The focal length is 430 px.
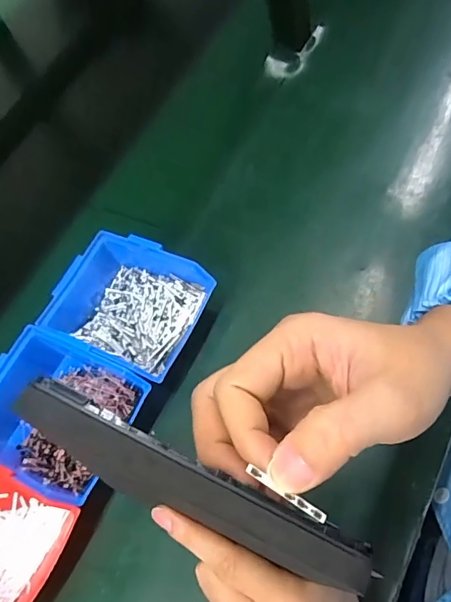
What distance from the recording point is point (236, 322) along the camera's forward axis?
47.3 cm

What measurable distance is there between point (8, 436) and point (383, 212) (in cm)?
47.1

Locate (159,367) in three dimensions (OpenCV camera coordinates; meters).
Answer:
(-0.061, 0.074, 0.442)

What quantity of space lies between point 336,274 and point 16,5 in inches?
61.50

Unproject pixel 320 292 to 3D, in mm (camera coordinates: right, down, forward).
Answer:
(107, -4, 455)

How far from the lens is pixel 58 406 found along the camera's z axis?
16.9 cm

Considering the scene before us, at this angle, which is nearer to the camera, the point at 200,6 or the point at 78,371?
the point at 78,371

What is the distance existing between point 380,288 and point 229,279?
0.17 meters

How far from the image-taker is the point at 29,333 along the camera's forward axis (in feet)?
1.44

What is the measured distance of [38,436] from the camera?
1.381 feet

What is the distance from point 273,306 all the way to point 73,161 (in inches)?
37.56

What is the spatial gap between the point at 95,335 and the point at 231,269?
0.530ft

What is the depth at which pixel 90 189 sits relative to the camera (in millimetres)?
1263

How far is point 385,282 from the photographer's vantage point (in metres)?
0.45

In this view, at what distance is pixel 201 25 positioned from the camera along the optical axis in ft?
3.71

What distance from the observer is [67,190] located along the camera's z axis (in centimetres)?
125.2

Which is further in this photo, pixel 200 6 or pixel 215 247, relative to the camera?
pixel 200 6

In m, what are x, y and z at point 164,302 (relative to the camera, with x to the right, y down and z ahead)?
(-0.058, 0.009, 0.474)

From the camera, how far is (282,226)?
20.51 inches

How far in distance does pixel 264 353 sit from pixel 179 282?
0.985 ft
